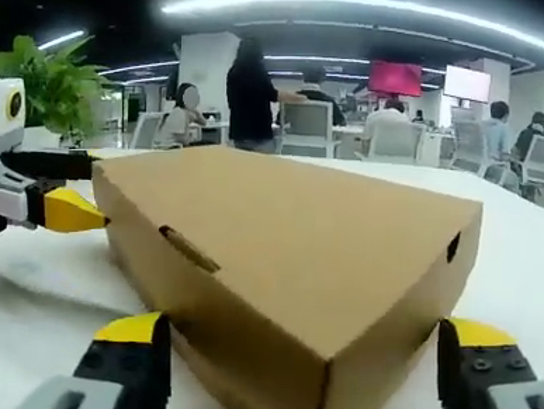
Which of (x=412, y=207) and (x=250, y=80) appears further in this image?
(x=250, y=80)

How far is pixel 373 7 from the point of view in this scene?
330.3cm

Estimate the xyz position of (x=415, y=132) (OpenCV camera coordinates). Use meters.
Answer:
(1.120, -0.558, 2.083)

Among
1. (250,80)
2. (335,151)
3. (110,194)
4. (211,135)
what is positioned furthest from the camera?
(211,135)

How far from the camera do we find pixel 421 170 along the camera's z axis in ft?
2.675

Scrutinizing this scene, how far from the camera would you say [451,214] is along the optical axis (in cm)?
13.0

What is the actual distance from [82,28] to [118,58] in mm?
1031

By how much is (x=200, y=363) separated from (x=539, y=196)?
418.9cm

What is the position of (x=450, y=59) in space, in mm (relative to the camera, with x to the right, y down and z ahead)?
(3373, -2755, 4408)

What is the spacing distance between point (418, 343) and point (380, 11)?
457.1cm

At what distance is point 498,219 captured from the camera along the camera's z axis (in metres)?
0.393

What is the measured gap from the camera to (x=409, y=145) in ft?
7.003

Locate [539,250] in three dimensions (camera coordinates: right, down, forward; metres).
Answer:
(0.351, 0.068, 0.271)

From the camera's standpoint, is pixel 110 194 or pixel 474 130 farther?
pixel 474 130

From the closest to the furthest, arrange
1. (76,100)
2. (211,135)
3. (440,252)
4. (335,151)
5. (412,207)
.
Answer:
(440,252) → (412,207) → (76,100) → (335,151) → (211,135)

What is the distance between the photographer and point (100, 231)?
33.1 cm

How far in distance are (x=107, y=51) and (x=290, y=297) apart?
18.774ft

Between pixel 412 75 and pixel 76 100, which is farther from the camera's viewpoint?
pixel 412 75

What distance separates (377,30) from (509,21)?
236.1 centimetres

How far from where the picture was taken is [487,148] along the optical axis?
7.162 ft

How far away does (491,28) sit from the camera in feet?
9.425

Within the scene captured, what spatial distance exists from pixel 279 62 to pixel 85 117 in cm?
465.1

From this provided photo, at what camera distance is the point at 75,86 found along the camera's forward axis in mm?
519
